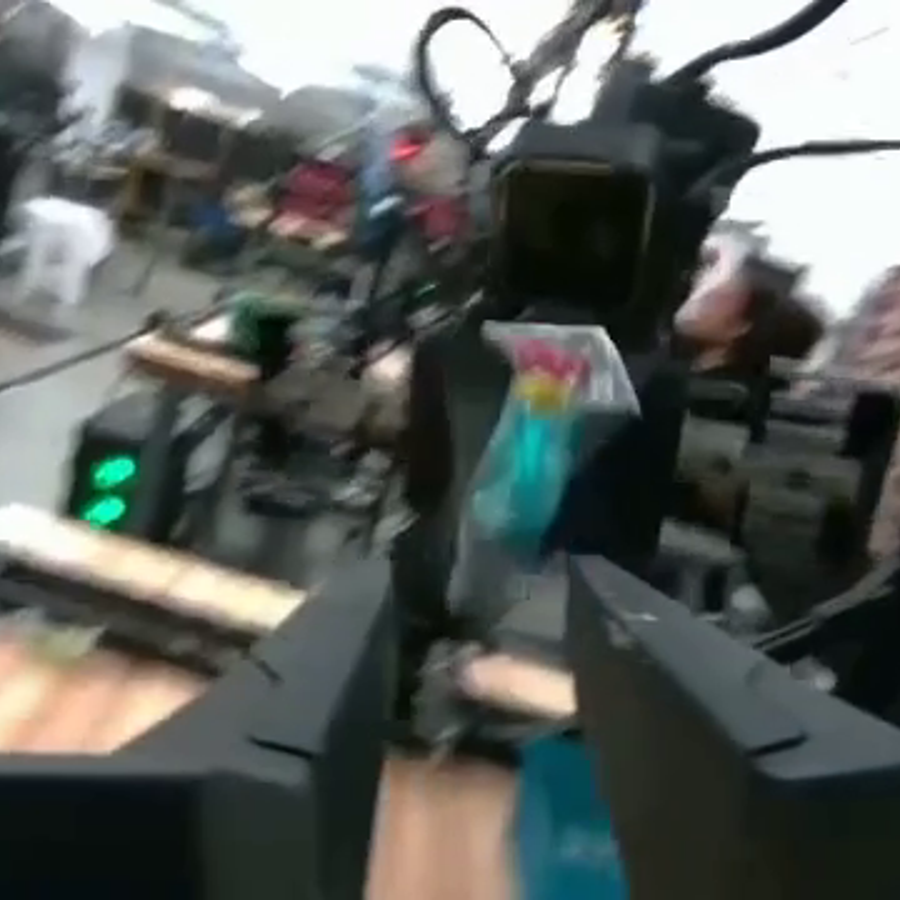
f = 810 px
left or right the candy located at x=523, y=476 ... right
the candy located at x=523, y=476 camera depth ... 188 mm
